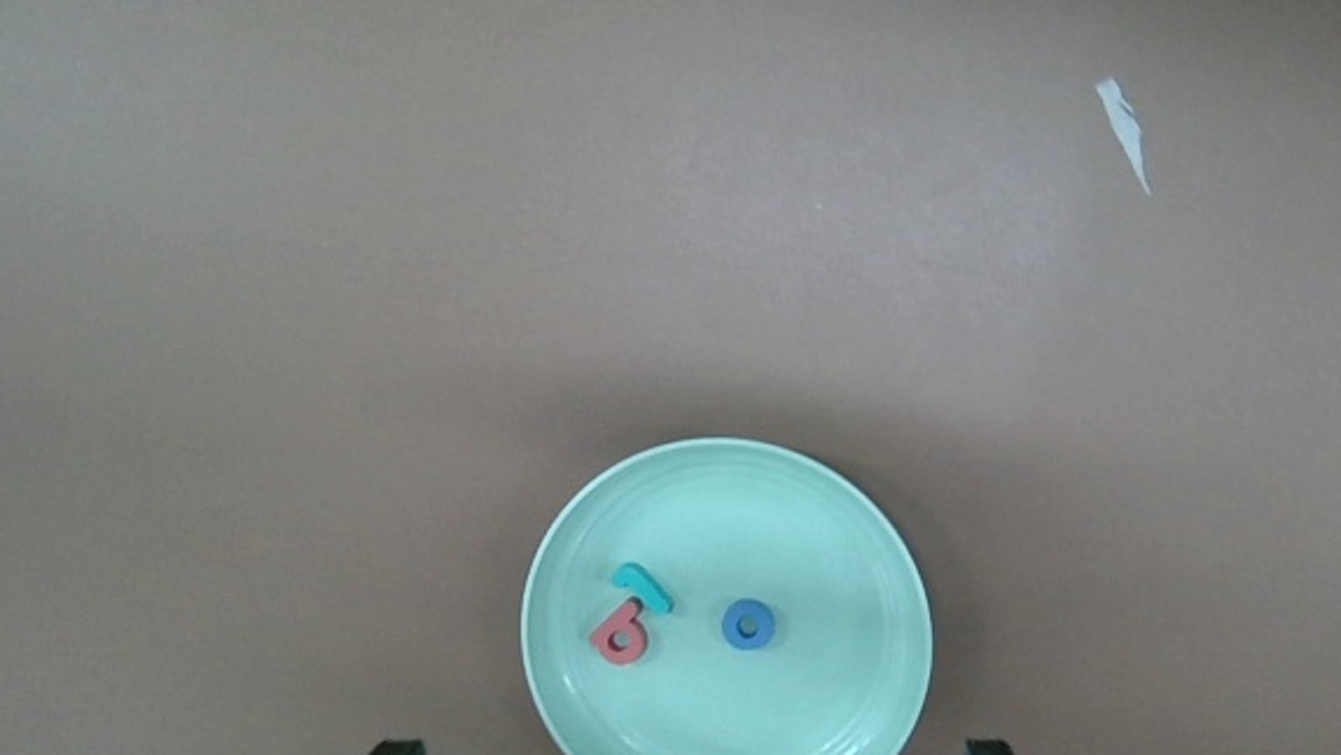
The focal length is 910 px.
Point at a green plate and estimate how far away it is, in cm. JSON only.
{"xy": [709, 735], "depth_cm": 45.9}
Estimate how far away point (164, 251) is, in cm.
46.7
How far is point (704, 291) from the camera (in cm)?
44.1
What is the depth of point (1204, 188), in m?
0.413
